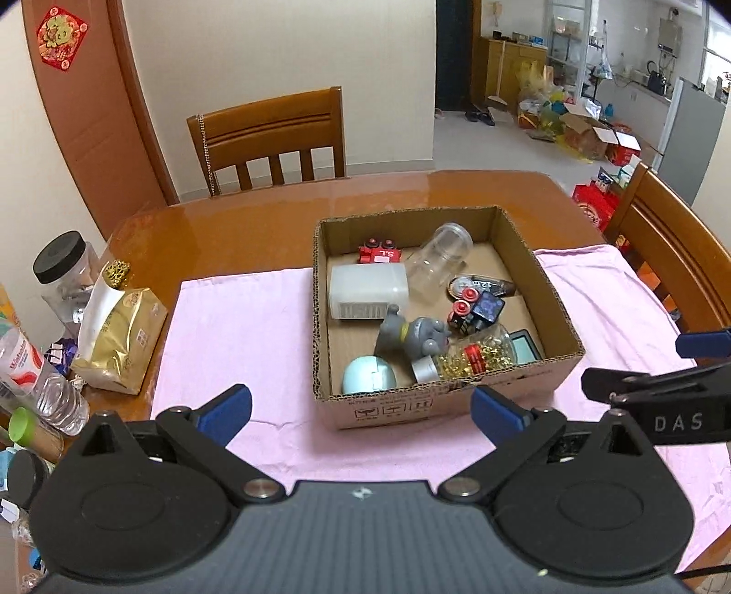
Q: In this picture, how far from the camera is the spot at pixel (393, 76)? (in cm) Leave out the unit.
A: 163.6
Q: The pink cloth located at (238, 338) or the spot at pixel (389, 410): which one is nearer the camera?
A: spot at pixel (389, 410)
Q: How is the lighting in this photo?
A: Bright and fairly even
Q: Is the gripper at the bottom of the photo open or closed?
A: Open
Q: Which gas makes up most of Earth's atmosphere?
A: Nitrogen
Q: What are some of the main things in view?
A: Cardboard box of objects, table, pink cloth, wooden chairs, gold bag, bottles, black gripper
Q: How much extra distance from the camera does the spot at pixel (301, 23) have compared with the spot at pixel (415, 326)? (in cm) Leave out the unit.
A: 99.9
